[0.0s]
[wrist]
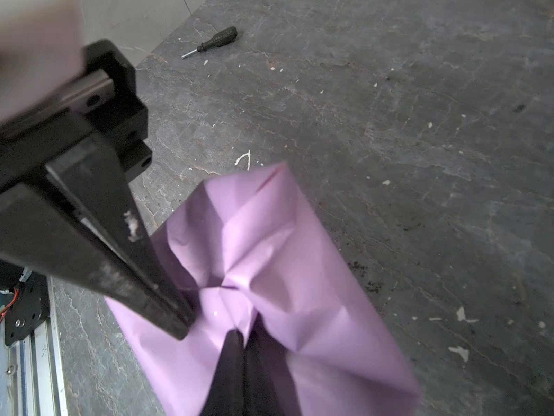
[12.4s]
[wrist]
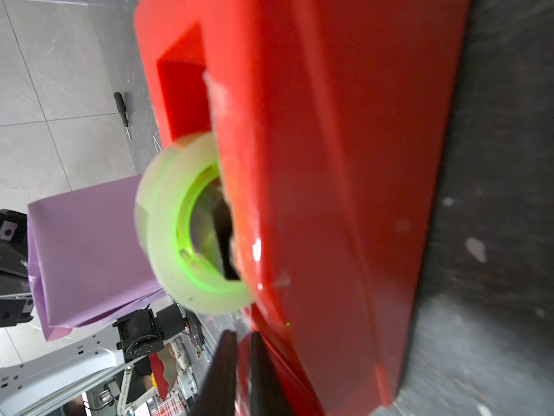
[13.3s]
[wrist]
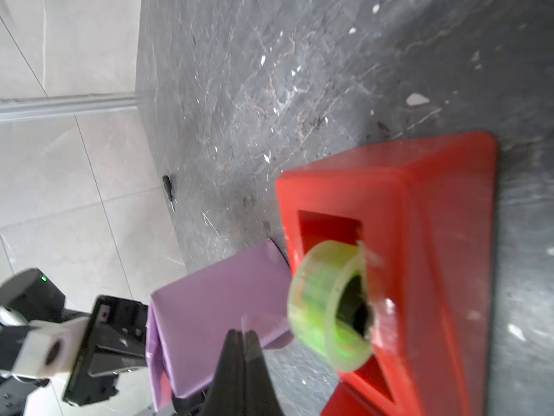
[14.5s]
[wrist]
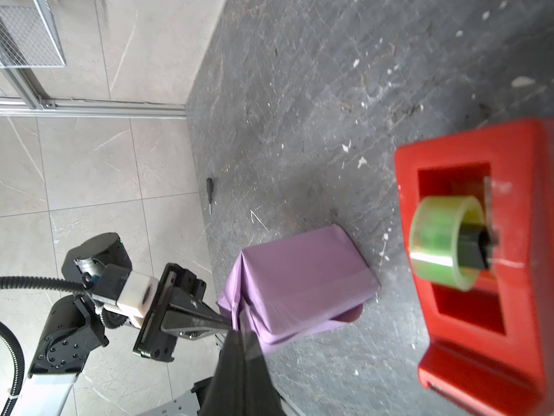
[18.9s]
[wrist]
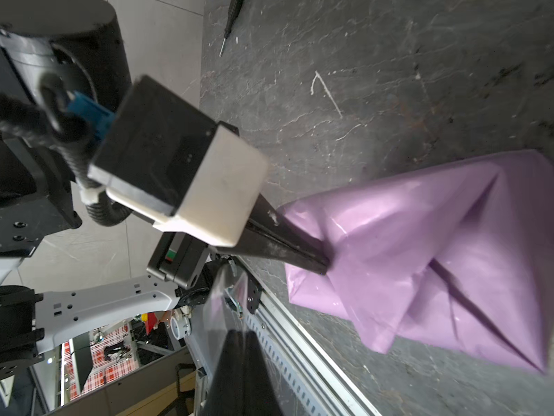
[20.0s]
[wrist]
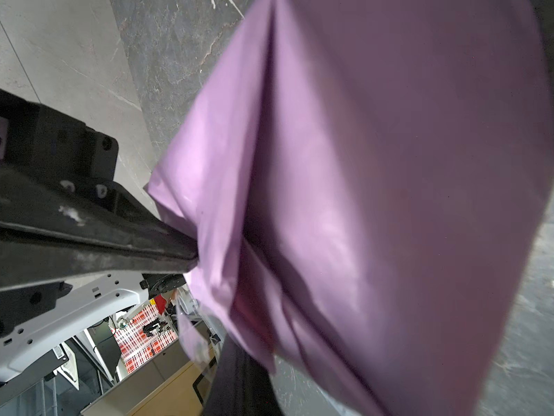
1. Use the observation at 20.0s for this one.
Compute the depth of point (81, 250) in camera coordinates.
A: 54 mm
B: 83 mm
B
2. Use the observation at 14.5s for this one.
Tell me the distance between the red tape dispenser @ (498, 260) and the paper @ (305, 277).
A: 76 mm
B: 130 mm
B
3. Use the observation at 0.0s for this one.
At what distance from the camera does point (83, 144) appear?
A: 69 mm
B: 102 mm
A
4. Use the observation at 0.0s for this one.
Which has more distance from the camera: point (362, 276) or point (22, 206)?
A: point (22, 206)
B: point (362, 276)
B
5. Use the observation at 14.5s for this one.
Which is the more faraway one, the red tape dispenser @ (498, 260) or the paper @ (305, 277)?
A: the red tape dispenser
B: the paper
B
